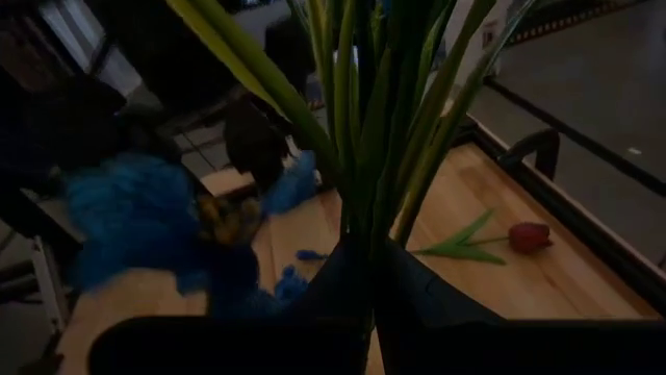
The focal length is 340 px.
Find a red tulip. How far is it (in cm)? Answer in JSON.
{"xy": [528, 233], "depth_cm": 40.7}
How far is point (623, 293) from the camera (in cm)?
35.8
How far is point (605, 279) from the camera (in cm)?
37.3
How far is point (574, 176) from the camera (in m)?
1.581
